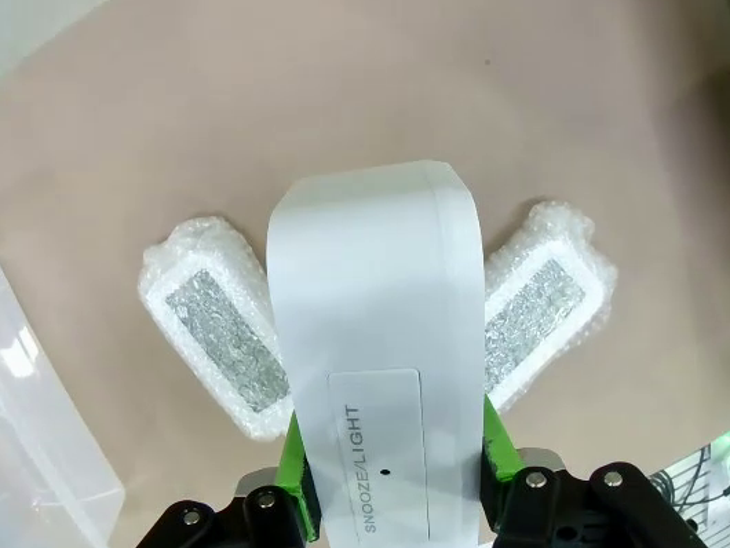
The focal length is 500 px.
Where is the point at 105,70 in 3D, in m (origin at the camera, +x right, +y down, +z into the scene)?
(-0.207, -0.164, 0.338)

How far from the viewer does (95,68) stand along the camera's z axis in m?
0.34

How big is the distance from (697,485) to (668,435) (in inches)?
13.44

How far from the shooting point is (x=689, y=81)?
0.33 m

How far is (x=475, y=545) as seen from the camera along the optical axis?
132 millimetres

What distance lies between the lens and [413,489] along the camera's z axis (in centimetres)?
12.3

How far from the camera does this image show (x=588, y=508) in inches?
3.81

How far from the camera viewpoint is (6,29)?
32.6 cm

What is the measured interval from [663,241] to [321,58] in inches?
12.26

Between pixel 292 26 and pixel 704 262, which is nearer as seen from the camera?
pixel 292 26

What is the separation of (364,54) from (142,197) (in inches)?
7.99

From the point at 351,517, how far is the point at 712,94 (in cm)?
42.9

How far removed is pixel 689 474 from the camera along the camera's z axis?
60.6 centimetres

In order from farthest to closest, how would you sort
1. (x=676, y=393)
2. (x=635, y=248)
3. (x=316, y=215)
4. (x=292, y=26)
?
(x=676, y=393) → (x=635, y=248) → (x=292, y=26) → (x=316, y=215)

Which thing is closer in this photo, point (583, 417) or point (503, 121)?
point (503, 121)

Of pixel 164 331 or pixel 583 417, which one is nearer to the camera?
pixel 164 331

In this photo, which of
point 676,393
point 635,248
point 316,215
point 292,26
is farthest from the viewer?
point 676,393

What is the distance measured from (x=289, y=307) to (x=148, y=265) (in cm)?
26.6

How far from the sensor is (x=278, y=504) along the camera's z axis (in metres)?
0.10

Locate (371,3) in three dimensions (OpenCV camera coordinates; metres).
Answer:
(0.005, -0.198, 0.328)

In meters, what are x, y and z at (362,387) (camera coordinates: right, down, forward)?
(0.000, 0.026, 0.111)

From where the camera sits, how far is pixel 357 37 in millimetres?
335

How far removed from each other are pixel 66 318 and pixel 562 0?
1.619ft
